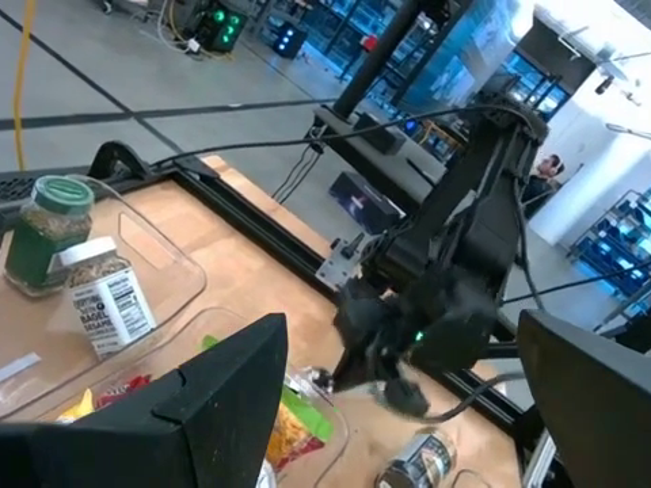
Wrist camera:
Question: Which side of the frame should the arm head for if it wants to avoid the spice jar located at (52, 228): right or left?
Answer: right

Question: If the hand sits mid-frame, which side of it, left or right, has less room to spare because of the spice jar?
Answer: left

